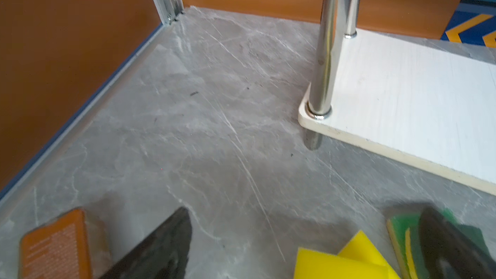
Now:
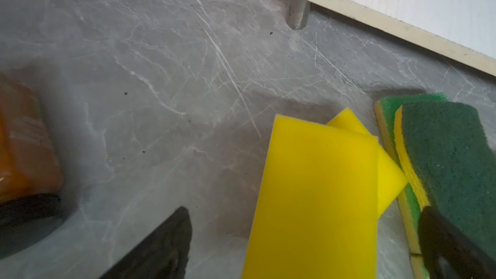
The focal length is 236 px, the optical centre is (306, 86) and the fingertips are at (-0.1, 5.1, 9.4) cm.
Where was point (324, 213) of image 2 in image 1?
out of view
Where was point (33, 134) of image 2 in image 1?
[104, 268]
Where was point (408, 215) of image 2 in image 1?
out of view
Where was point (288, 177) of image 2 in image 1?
out of view
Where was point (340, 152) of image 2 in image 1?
out of view
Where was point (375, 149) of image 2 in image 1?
out of view
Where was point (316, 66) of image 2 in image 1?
[331, 184]
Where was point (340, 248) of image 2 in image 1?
out of view
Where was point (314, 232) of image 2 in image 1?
out of view
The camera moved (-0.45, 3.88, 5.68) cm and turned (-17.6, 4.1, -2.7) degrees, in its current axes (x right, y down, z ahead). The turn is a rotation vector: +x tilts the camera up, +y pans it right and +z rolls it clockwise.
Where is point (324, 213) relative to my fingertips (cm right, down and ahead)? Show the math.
In image 1: out of view, so can't triangulate
Estimated depth ≈ 13.7 cm
Right of the camera ≈ 1.1 cm
Down from the camera ≈ 6.9 cm
From the fingertips = (right, down, depth) - fingertips = (1.1, 6.9, 13.7) - (-0.1, 5.1, 9.4) = (1.2, 1.8, 4.3) cm
Is that point where the fingertips would close? no
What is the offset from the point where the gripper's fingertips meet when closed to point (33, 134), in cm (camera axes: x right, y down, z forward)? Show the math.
In image 1: (104, 268)
Lens distortion: small
Without the rotation = (104, 268) rotated by (17.6, -4.1, 2.7) degrees = (103, 171)
Parallax in x = 103 - 33 = 70 px
Pixels from centre = 103 - 306 = -203 px
Depth = (focal length · move right - pixels from centre · move ahead) / parallax = (236 · (-0.45) - (-203) · 5.68) / 70 = (-106.2 - (-1153.04)) / 70 = 1046.84 / 70 = 15.0 cm
Right of the camera ≈ -17.5 cm
Down from the camera ≈ 2.9 cm
From the fingertips = (right, down, depth) - fingertips = (-17.5, 2.9, 15.0) - (-0.1, 5.1, 9.4) = (-17.4, -2.2, 5.6) cm
Is that point where the fingertips would close? no
